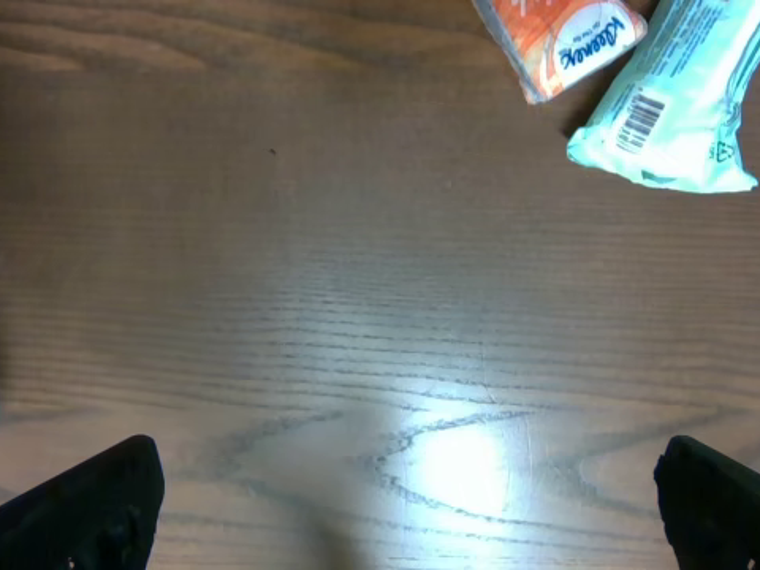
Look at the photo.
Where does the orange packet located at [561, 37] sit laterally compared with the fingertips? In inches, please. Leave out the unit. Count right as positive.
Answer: 2.5
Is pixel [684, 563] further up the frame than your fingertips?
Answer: No.
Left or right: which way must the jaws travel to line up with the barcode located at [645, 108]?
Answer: right
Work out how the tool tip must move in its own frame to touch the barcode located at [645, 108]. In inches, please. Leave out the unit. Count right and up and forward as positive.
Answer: (4.0, 1.8, 6.2)
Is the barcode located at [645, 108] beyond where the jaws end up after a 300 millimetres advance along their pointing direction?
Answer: No.
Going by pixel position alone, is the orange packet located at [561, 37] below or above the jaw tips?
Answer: Above.
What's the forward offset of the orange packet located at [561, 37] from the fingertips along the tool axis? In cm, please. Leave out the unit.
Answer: 16.1
